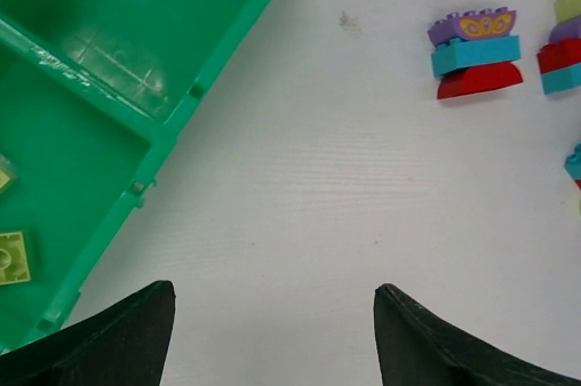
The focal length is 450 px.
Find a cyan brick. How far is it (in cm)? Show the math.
Location: (453, 56)
Edges: (431, 61), (518, 42)
Span in the image = sqrt((518 - 431)^2 + (61 - 42)^2) = 89 px
True span ≈ 7.0 cm
Depth = focal length * true span / span in the image = 450 * 7.0 / 89 = 35.4 cm
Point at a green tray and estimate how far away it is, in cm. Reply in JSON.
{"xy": [71, 67], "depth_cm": 22.1}
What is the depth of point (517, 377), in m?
0.073
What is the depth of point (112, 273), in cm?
31.7
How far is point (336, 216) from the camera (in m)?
0.362
